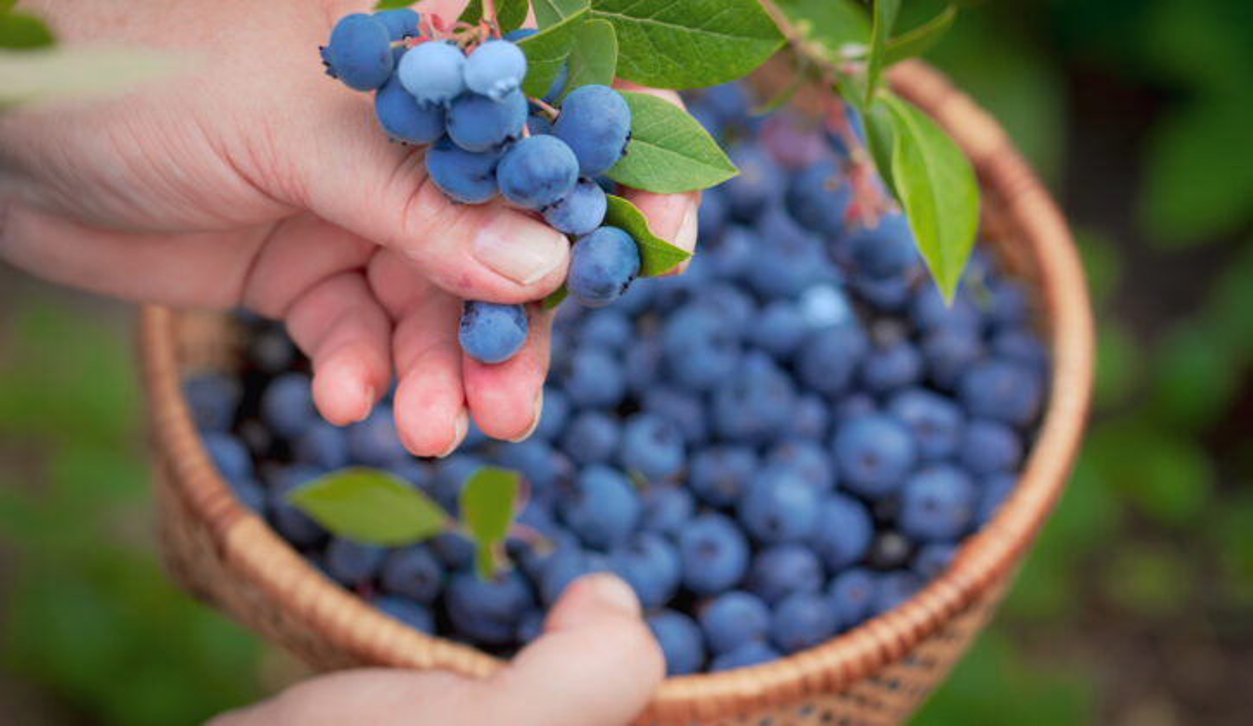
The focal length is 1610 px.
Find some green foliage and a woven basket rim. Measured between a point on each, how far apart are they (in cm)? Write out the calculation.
Green foliage: at (370, 507), depth ~ 34.1 cm
Woven basket rim: at (790, 669), depth ~ 34.4 cm
Offset across the image ~ 9.6 cm
Depth offset = 34.4 - 34.1 = 0.3 cm
Total distance = sqrt(offset across the image**2 + depth offset**2) = sqrt(9.6**2 + 0.3**2) = 9.6 cm
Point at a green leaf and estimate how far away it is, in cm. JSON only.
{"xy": [934, 192], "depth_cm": 30.9}
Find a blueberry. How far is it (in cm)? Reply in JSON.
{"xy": [595, 127], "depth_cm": 25.7}
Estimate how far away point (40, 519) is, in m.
0.500
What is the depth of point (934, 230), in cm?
30.7
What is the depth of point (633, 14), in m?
0.272
